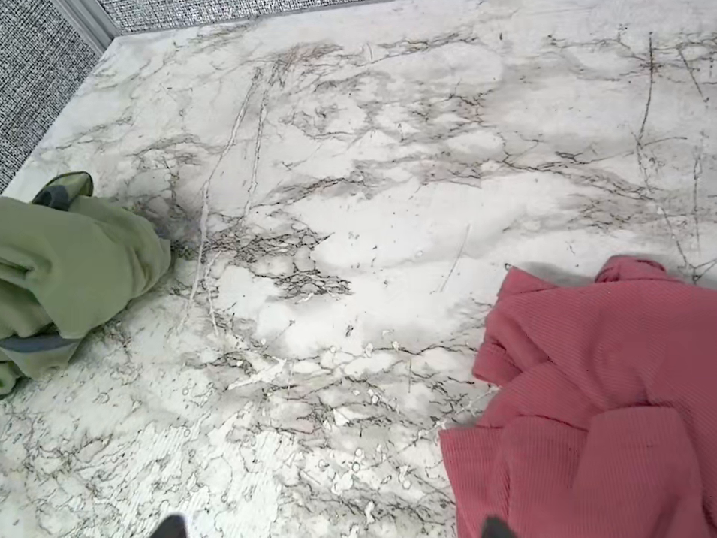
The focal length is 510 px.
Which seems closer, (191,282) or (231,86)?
(191,282)

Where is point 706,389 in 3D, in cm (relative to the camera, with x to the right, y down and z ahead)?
(15.1, 4.9, 22.8)

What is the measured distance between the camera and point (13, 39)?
0.688 m

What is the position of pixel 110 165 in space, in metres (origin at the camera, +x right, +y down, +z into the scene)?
(-0.291, -0.114, 0.574)

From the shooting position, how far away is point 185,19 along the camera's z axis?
2.348 feet

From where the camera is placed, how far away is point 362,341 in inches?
13.76

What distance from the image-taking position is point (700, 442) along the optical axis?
219 millimetres

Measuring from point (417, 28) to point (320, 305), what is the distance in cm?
28.5

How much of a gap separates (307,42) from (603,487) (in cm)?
48.7

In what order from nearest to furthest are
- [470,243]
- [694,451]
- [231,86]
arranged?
[694,451] → [470,243] → [231,86]

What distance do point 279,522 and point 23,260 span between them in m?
0.237

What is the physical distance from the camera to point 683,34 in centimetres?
37.8

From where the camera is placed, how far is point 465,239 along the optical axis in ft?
1.179

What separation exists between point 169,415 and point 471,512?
23.1cm

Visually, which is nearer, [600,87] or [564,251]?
[564,251]

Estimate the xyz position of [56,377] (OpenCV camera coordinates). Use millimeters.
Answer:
(-270, 90, 438)

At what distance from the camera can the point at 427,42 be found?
1.567 feet

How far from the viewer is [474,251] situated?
1.157 feet

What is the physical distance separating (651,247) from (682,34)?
0.574 feet

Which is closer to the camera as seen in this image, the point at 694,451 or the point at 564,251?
the point at 694,451

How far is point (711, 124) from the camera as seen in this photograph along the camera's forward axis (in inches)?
13.23

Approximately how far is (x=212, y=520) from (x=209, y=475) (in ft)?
0.089

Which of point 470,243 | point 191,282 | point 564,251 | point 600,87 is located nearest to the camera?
point 564,251
